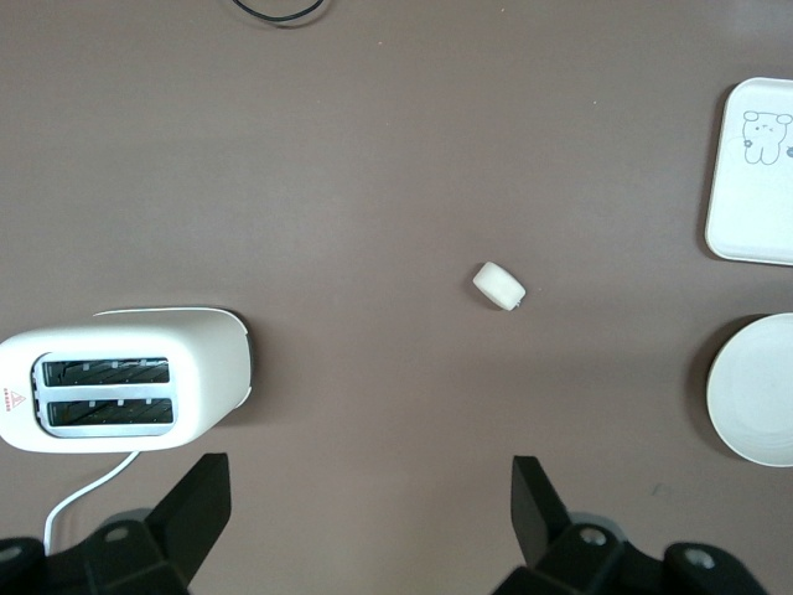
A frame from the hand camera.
Prompt: To push the white toaster off the farther of the photo's left and right edges, which side of it do I poke, left or right?
Response: left

Prompt: If the robot's leftward approach in the camera view was meant to end in line with the white toaster, which error did it make, stopped short or overshot?
Response: stopped short

